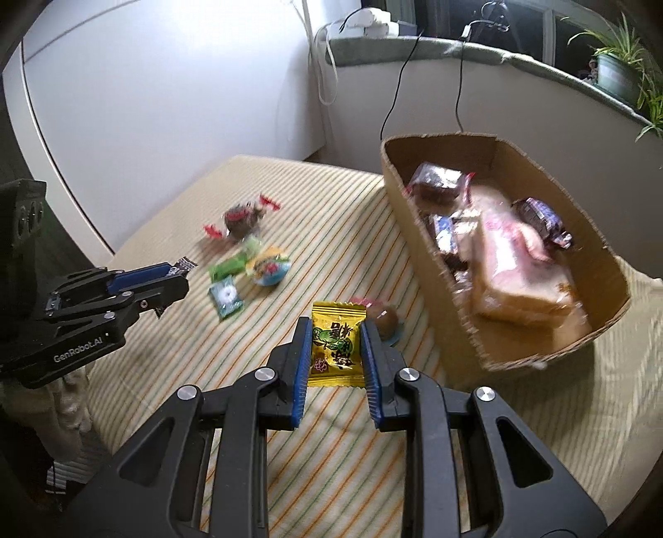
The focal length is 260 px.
Can the camera see the yellow candy right now? Write 1 for yes and 0 for no.
Answer:
1
